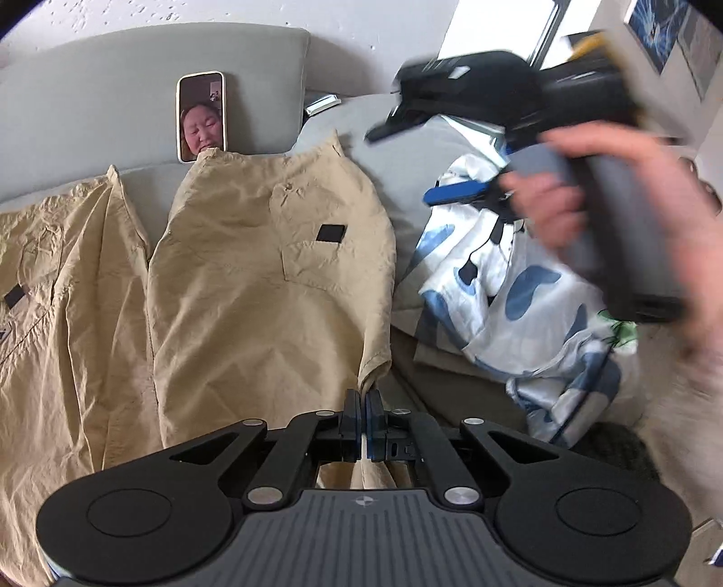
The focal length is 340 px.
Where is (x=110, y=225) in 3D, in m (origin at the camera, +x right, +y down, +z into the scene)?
(-0.278, -0.094, 0.274)

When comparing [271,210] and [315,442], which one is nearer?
[315,442]

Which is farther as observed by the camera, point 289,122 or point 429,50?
point 429,50

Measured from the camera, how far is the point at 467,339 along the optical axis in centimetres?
26.1

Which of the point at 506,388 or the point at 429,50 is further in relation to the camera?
the point at 429,50

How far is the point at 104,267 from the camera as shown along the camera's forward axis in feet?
0.779

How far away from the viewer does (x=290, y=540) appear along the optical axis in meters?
0.046

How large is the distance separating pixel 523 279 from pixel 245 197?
0.342m

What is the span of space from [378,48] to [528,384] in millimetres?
766

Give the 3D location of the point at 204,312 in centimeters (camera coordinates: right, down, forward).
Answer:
(-12.9, 0.0, 24.1)

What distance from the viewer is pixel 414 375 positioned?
11.20 inches

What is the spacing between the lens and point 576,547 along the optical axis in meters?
0.038

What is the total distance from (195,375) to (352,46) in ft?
2.443

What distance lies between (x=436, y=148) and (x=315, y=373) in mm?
400

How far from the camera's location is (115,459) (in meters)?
0.173

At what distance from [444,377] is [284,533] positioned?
0.812ft

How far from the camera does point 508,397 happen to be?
261 millimetres

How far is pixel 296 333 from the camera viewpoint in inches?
10.23

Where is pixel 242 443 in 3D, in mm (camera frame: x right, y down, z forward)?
(-33, 34, 78)

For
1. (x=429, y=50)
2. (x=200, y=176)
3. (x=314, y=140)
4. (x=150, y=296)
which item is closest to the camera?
(x=150, y=296)

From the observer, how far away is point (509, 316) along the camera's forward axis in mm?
259

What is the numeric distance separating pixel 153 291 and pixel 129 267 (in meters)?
0.057

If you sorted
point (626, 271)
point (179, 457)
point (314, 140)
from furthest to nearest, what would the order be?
point (314, 140), point (626, 271), point (179, 457)
